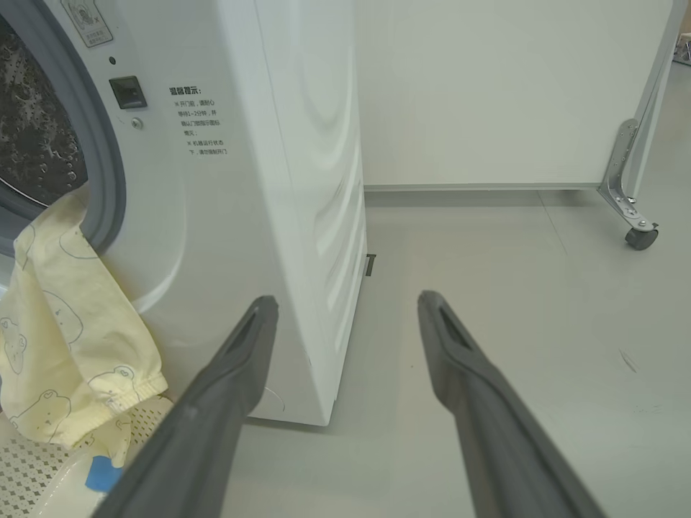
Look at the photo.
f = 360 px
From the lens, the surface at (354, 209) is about 0.626 metres away.
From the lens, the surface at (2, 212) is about 0.409 metres away.
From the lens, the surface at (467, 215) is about 0.936 metres away.
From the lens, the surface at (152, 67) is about 0.224 metres away.
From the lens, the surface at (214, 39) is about 0.208 metres away.
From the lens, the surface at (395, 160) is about 0.899 metres away.
